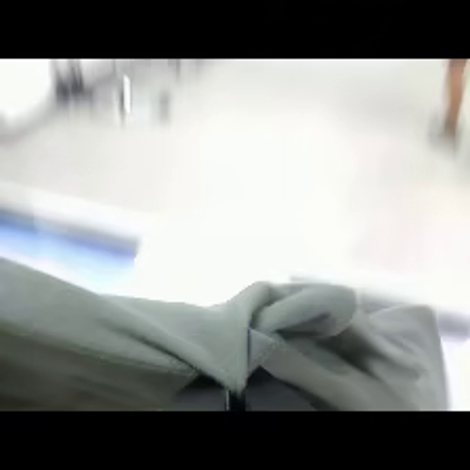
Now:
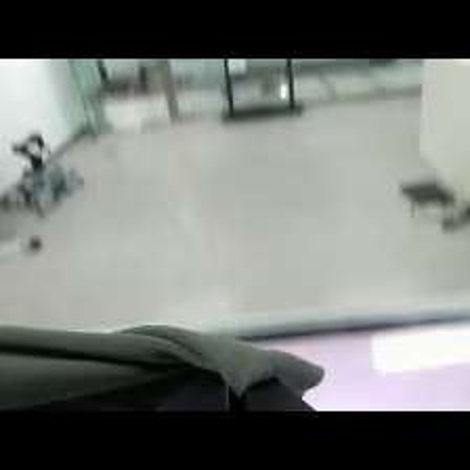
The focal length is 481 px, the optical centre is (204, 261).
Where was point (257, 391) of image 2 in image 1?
on the gripper
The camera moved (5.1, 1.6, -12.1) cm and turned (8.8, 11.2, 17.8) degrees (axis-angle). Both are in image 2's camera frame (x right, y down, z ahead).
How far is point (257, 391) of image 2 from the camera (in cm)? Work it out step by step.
Match in image 1: it moves with the camera, so can't triangulate
Depth ≈ 12.8 cm
